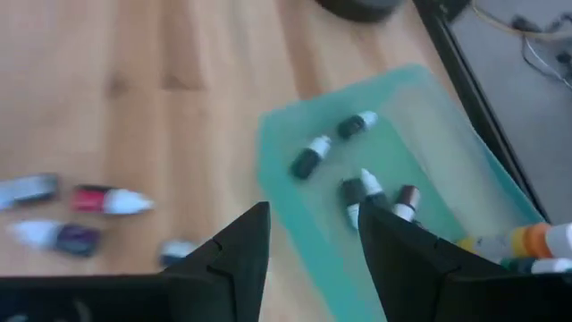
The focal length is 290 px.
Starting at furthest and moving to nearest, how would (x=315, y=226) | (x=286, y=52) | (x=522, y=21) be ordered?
(x=522, y=21) > (x=286, y=52) > (x=315, y=226)

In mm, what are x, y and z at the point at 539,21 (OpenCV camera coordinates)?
(2085, -1171, 2382)

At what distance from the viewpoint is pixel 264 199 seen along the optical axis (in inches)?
9.65

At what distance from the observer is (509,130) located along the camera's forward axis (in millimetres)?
1726

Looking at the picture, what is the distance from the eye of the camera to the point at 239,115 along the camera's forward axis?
27.0cm

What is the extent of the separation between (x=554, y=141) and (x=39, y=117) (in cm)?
246.1

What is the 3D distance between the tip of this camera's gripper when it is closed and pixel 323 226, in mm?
147

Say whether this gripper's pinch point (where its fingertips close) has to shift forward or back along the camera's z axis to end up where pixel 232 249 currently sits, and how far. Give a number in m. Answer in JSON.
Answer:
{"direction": "back", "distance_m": 0.040}

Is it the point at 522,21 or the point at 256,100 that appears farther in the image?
the point at 522,21

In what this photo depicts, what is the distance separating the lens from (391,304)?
8.0 centimetres

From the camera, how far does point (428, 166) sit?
30.9 cm

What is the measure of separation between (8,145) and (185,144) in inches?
4.73

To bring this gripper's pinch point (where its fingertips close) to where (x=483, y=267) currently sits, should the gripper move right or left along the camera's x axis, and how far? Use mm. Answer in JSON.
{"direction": "right", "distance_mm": 30}

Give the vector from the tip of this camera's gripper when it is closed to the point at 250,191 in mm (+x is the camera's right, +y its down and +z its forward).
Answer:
(-41, 6, 135)

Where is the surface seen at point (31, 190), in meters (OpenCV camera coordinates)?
(-0.164, 0.017, 0.185)

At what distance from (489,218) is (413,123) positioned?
12.5 centimetres

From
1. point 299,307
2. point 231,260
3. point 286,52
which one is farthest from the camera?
point 286,52

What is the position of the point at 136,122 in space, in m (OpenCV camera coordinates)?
(-0.125, -0.033, 0.239)

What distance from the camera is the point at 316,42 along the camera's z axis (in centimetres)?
33.8

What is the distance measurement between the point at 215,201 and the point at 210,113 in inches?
3.25

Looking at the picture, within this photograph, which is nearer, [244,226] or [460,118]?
[244,226]

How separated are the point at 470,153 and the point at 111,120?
32.2 cm

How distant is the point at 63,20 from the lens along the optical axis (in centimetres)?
25.7

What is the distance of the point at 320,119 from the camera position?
0.837ft

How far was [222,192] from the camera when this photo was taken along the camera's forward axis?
0.778 feet

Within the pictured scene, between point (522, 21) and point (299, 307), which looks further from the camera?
point (522, 21)

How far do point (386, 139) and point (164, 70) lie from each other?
23.1cm
